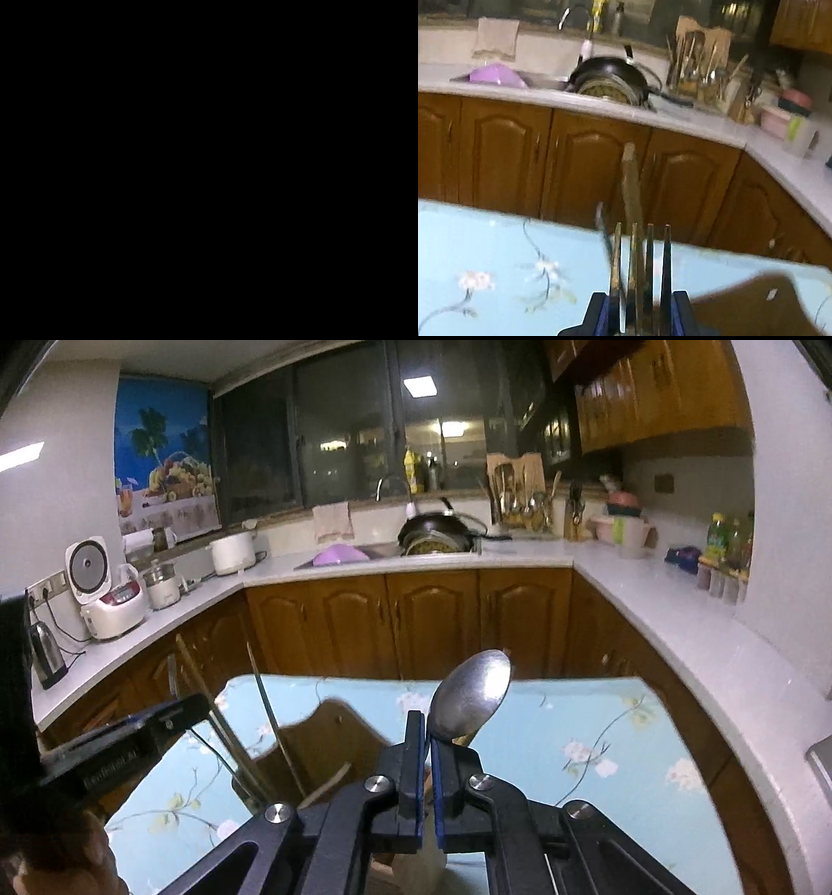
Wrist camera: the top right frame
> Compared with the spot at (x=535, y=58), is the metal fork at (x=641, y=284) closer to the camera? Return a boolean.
True
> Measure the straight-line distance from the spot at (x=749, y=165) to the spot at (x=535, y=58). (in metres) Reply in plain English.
approx 1.12 m
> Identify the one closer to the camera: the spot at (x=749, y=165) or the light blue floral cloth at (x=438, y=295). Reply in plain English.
Should be the light blue floral cloth at (x=438, y=295).
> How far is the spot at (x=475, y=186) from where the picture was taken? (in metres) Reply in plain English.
About 1.20 m from the camera.
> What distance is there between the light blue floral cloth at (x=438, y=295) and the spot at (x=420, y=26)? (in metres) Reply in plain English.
Roughly 1.74 m in a straight line.
